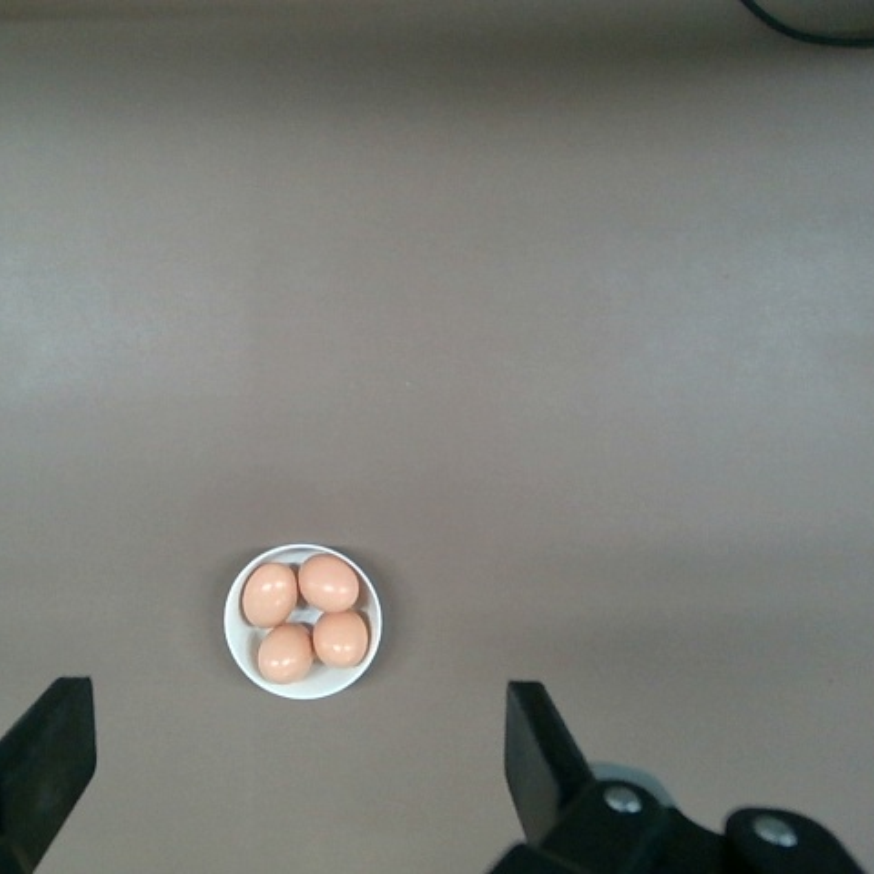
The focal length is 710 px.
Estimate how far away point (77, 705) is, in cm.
14.1
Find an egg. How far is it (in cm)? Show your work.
Pixel: (268, 592)
Edges: (270, 563), (270, 627)
Apparent size = 627 - 563 = 64 px
Real size ≈ 4.8 cm
Distance from the camera = focal length × real size / apparent size = 710 × 4.8 / 64 = 53.2 cm
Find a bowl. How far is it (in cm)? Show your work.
Pixel: (325, 681)
Edges: (224, 621), (381, 621)
Apparent size = 381 - 224 = 157 px
Real size ≈ 12.1 cm
Distance from the camera = focal length × real size / apparent size = 710 × 12.1 / 157 = 54.7 cm
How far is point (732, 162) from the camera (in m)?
0.546
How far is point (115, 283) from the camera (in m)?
0.566
